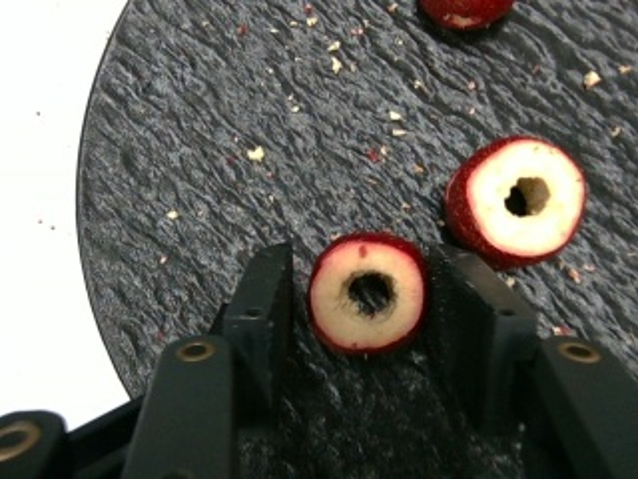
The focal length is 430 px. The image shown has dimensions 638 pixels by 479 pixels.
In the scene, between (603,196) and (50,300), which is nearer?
(603,196)

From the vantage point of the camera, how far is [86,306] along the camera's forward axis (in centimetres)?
14.1

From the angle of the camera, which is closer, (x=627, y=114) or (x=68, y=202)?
(x=627, y=114)

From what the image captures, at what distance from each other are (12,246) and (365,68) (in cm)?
13.1

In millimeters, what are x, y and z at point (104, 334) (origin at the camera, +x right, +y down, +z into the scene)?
(-57, 25, 115)

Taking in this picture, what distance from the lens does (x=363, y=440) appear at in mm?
109

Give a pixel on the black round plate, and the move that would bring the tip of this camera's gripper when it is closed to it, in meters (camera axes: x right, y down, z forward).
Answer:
(202,180), offset (-0.044, -0.025, 0.013)

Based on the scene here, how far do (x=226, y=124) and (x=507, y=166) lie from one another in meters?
0.078

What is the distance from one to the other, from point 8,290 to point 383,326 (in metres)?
0.129

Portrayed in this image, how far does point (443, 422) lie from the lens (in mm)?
108

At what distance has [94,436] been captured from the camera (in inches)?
2.42

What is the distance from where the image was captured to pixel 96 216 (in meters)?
0.120

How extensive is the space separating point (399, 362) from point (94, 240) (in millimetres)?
89

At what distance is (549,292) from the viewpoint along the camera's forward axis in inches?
4.36

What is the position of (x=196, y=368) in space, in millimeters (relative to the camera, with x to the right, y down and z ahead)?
(-18, 19, 63)

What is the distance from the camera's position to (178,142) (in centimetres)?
12.6

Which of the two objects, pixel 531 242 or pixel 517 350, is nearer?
pixel 517 350

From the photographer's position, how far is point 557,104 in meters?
0.117
